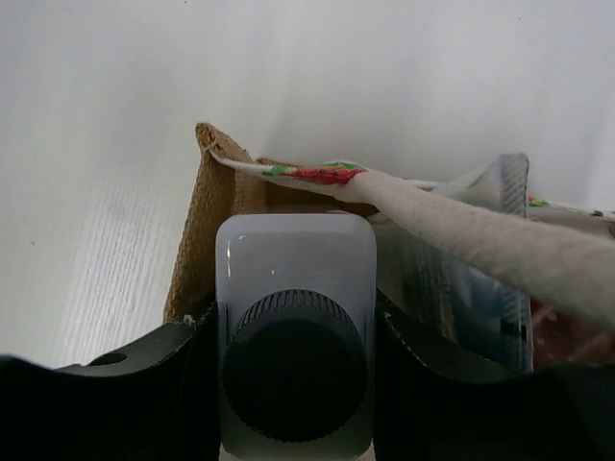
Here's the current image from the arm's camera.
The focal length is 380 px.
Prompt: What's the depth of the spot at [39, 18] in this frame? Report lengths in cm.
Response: Approximately 25.9 centimeters.

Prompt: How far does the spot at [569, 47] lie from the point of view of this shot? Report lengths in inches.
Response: Approximately 10.4 inches.

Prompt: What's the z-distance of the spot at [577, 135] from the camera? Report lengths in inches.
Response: Approximately 10.5 inches.

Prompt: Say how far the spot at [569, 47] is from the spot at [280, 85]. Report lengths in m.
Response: Approximately 0.208 meters.

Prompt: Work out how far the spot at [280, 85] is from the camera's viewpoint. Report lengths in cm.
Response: Approximately 26.3 centimeters.

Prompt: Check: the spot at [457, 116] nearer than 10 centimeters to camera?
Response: No.

